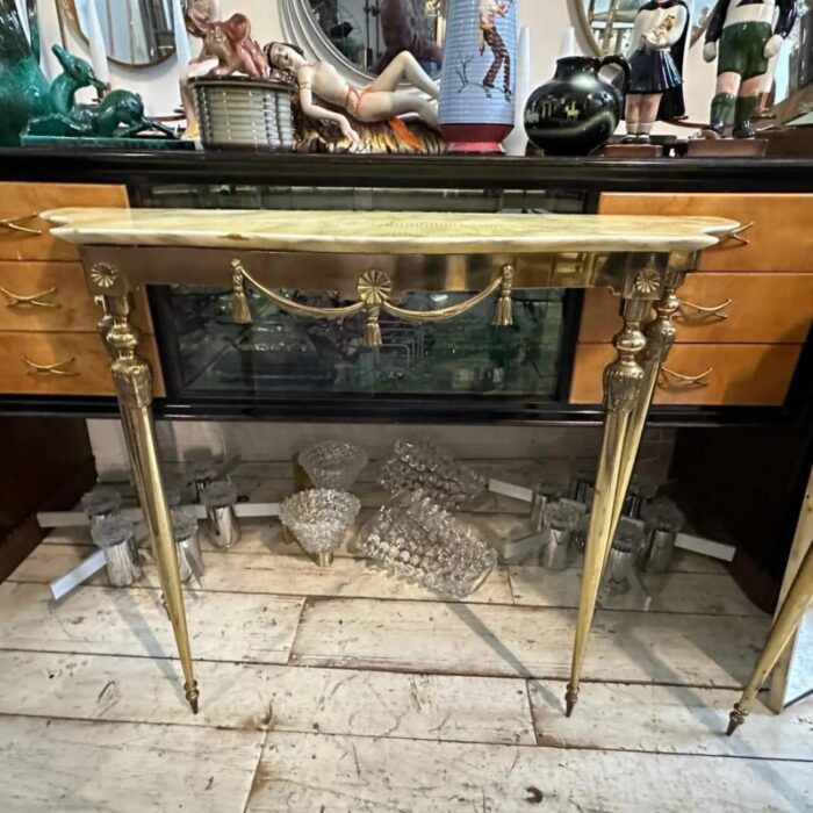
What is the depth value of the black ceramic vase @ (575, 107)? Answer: 4ft
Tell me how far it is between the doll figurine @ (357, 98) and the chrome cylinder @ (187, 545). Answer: 3ft
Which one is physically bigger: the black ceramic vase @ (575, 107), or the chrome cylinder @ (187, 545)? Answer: the black ceramic vase
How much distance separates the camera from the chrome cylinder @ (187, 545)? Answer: 5ft
